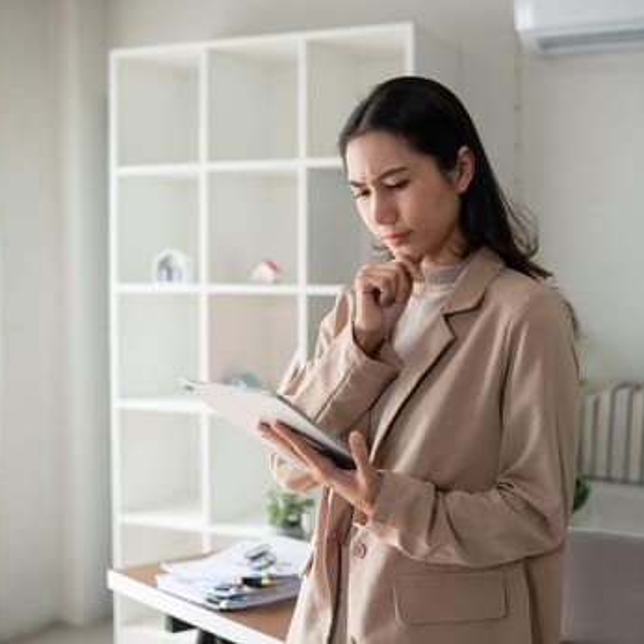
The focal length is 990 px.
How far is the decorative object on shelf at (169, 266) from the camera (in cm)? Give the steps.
Edge pixels: (151, 269), (193, 269)
Actual size parallel to the image plane ≈ 14.3 cm
Size in pixels = 193 - 151 = 42 px
Distance from the camera = focal length · actual size / size in pixels = 990 · 14.3 / 42 = 337.1 cm
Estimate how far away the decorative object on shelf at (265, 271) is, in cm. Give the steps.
Edge pixels: (250, 272), (282, 272)
Actual size parallel to the image plane ≈ 10.6 cm
Size in pixels = 282 - 250 = 32 px
Distance from the camera = focal length · actual size / size in pixels = 990 · 10.6 / 32 = 327.9 cm
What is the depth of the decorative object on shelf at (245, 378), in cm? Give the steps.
Edge pixels: (222, 378), (262, 384)
Actual size parallel to the image plane ≈ 13.9 cm
Size in pixels = √((262 - 222)² + (384 - 378)²) = 40 px
Distance from the camera = focal length · actual size / size in pixels = 990 · 13.9 / 40 = 344.0 cm
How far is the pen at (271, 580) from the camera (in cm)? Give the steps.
Edge pixels: (239, 581), (295, 579)
Actual size parallel to the image plane ≈ 11.2 cm
Size in pixels = √((295 - 239)² + (581 - 579)²) = 56 px
Distance from the camera = focal length · actual size / size in pixels = 990 · 11.2 / 56 = 198.0 cm
